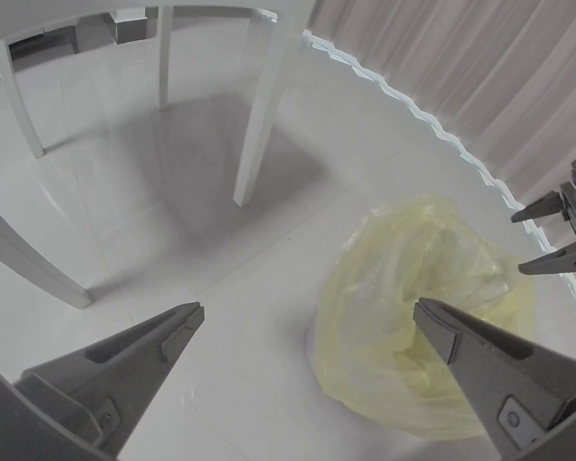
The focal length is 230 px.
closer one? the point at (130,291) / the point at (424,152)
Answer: The point at (130,291)
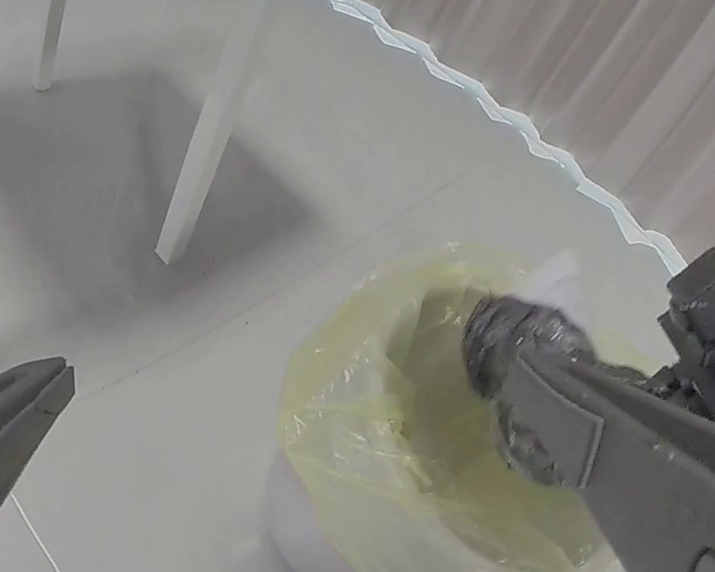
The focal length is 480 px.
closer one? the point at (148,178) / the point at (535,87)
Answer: The point at (148,178)
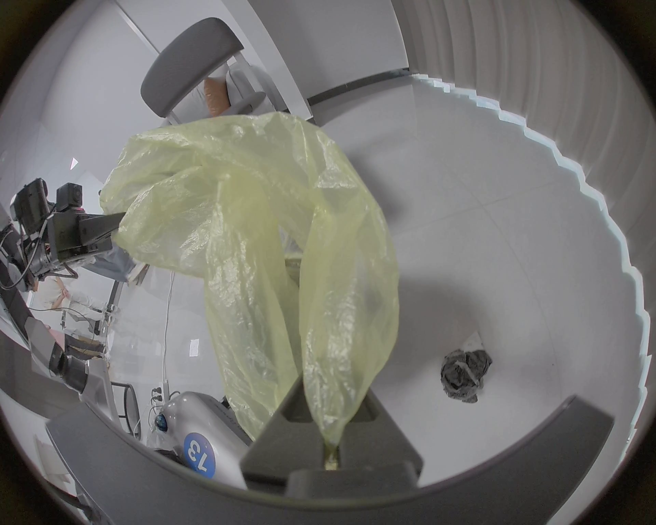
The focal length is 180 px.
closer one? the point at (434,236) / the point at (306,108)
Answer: The point at (434,236)
